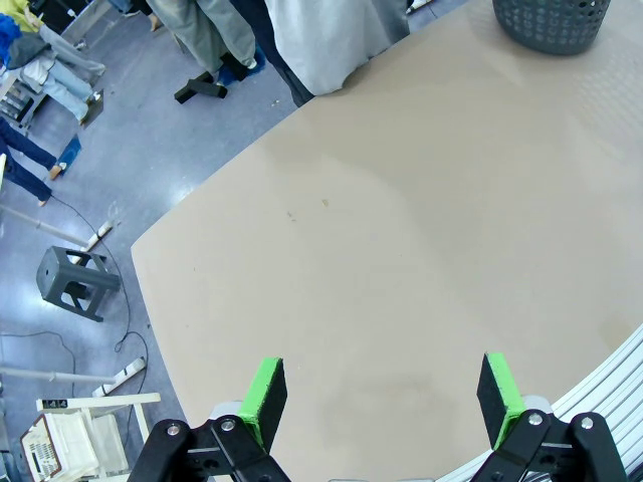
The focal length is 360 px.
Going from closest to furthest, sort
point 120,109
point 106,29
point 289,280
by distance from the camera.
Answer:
point 289,280 < point 120,109 < point 106,29

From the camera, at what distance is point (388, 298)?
1.490ft

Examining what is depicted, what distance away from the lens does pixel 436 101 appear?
505 millimetres

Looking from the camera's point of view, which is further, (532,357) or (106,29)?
(106,29)

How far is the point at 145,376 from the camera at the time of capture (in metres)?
1.608

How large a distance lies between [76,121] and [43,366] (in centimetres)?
216.4

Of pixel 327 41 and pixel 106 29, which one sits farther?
pixel 106 29

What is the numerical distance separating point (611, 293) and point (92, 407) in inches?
69.01

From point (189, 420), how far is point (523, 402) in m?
0.551

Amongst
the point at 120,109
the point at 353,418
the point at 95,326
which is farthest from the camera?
the point at 120,109

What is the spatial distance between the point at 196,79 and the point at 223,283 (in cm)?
190.9

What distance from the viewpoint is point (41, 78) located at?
2062mm

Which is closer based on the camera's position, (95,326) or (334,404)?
(334,404)

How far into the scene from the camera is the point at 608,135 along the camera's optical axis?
39.1cm

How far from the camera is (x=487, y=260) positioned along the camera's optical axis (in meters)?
0.421

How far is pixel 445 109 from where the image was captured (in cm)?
49.6

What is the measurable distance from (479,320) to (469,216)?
0.135 m

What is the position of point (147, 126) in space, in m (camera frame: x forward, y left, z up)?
(2.166, 1.166, 0.806)

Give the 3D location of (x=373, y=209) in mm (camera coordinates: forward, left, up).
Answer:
(495, -73, 50)

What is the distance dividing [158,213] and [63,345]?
116.8cm

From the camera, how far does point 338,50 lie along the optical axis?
512 mm

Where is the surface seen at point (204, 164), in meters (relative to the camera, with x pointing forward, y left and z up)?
(1.837, 0.617, 0.434)

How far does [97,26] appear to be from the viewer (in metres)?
3.443
